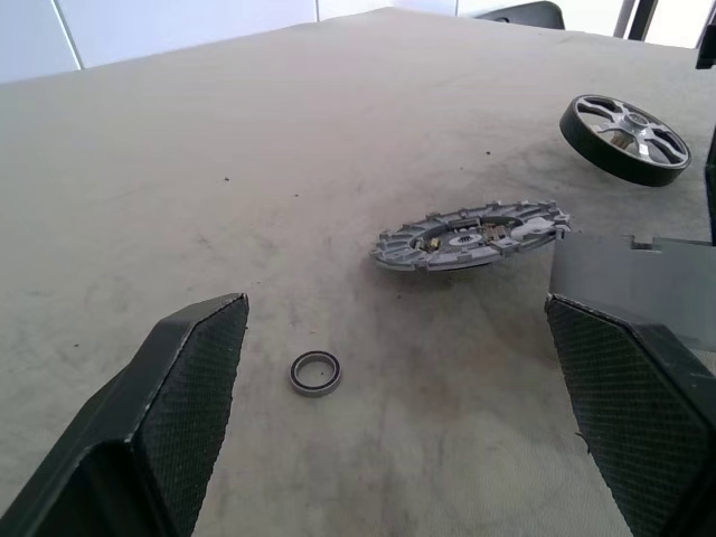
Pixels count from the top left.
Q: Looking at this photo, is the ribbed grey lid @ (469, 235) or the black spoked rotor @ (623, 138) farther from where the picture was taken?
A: black spoked rotor
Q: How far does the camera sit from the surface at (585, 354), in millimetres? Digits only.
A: 87
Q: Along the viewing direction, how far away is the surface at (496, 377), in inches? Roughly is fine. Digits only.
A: 6
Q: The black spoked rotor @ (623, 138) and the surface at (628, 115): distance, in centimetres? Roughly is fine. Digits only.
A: 2
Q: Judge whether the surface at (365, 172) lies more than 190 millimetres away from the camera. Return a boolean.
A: true
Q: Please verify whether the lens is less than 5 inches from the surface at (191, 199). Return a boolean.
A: false
